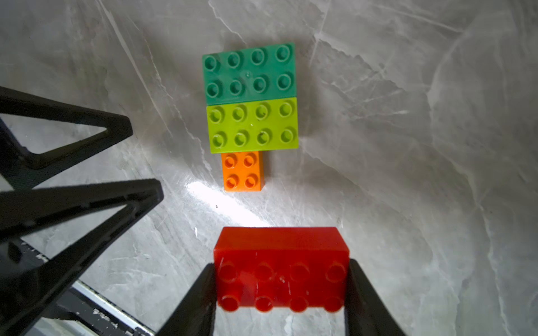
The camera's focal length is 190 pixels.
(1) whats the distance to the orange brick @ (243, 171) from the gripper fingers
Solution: 8 cm
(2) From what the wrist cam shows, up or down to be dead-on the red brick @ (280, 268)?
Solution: up
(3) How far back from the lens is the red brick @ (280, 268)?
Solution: 9 cm
